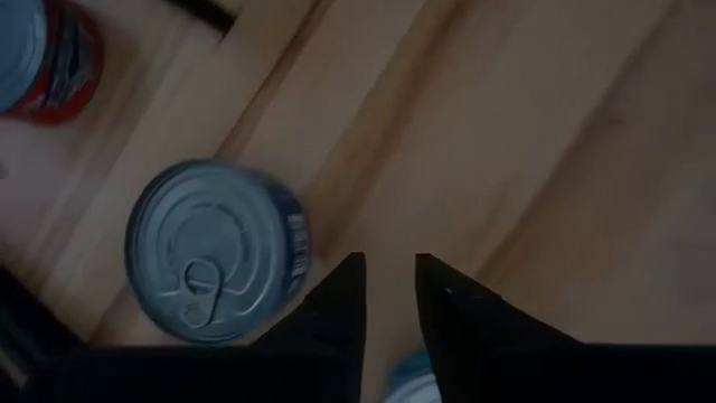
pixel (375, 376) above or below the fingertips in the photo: Below.
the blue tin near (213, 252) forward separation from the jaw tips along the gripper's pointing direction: 0.054 meters.
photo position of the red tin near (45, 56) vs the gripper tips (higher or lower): Higher.
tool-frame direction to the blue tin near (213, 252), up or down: Down.
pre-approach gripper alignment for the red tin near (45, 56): 0.183 meters left, 0.064 meters up.
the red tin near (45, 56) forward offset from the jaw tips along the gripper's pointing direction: 0.115 meters.
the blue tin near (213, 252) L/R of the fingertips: Left.
